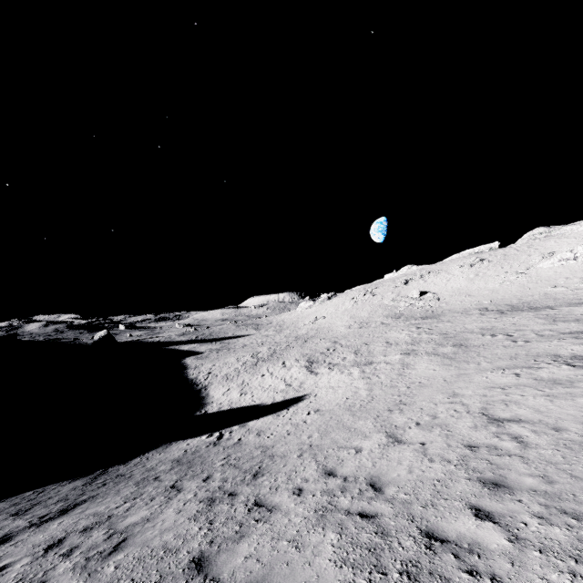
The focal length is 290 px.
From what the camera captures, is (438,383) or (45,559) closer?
(45,559)

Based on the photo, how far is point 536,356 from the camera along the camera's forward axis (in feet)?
51.4

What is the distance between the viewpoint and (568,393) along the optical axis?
986cm

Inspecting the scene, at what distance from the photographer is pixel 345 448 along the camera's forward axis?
33.4ft

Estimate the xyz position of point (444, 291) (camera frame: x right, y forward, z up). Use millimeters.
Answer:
(26450, 50531, 79)

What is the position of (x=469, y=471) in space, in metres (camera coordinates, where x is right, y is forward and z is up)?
(4.01, 6.56, -4.05)

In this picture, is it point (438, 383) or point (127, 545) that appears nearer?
point (127, 545)

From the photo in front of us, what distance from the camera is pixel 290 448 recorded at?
1170 centimetres

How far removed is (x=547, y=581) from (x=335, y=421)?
10.9 metres

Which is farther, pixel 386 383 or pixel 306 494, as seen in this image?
pixel 386 383

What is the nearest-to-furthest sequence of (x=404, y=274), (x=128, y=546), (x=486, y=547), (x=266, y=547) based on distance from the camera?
(x=486, y=547) < (x=266, y=547) < (x=128, y=546) < (x=404, y=274)

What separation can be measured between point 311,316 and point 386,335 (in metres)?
35.9

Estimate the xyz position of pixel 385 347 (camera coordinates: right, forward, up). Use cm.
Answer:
(932, 2883, -554)

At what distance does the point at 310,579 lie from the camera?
4.21 meters

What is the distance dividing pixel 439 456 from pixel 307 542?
4.40 metres

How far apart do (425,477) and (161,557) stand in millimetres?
5741

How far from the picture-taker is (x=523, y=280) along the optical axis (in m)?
42.5

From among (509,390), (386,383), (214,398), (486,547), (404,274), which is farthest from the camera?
(404,274)

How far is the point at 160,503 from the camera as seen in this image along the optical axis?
8445 millimetres

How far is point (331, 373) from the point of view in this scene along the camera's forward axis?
25.6 m

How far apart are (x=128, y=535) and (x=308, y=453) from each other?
5.85 m

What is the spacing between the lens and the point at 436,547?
445cm

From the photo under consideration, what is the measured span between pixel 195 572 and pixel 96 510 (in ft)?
19.5
